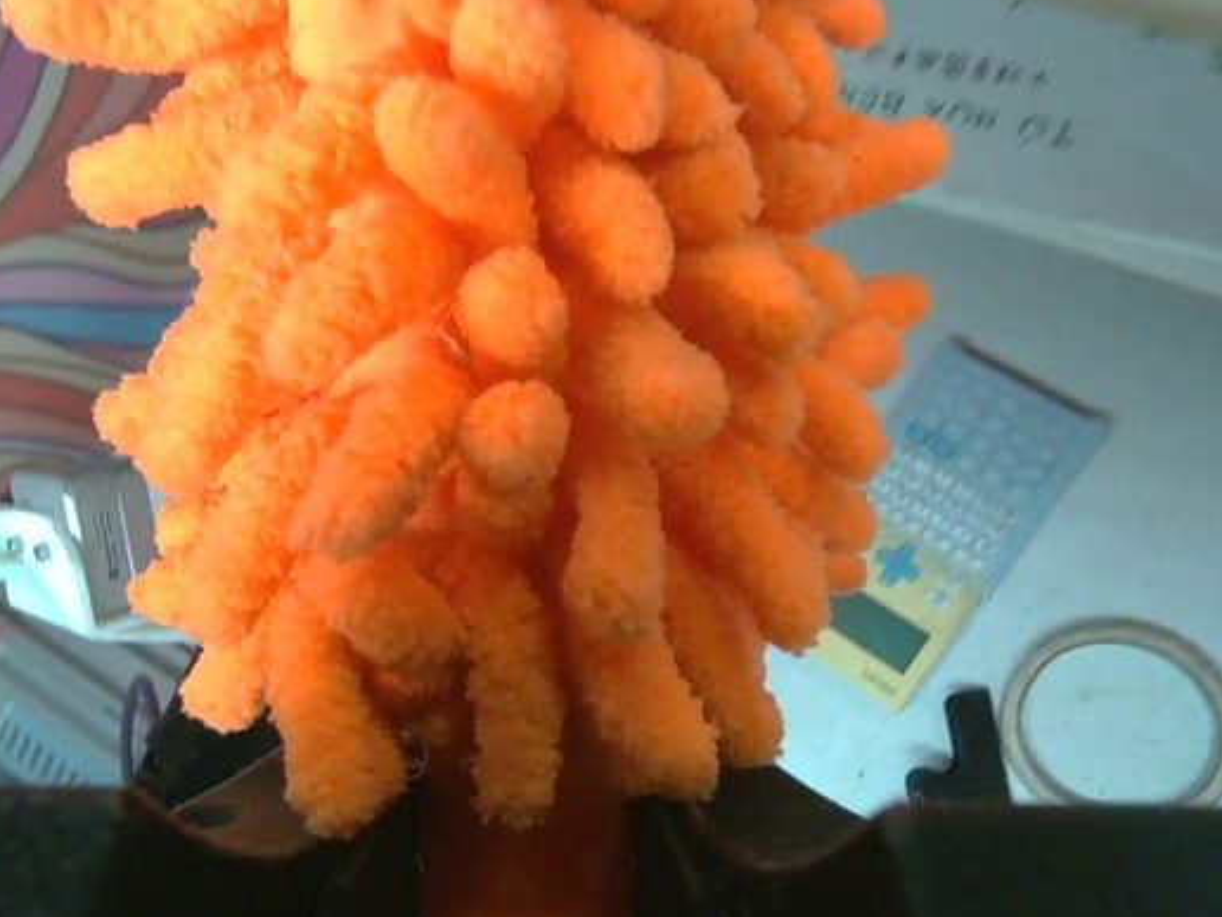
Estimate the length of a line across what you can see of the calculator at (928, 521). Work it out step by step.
Actual size ≈ 16.6 cm
Edge pixels: (828, 664), (1029, 377)
Size in pixels = √((1029 − 828)² + (664 − 377)²) = 350 px
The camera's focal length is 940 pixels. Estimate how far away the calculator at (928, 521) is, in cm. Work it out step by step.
Depth = focal length × actual size / size in pixels = 940 × 16.6 / 350 = 44.6 cm
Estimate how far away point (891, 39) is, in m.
0.347
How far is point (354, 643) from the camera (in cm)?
8.2
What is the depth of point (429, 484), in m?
0.080
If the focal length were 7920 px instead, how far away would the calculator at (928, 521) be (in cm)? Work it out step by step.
Depth = focal length × actual size / size in pixels = 7920 × 16.6 / 350 = 375.6 cm
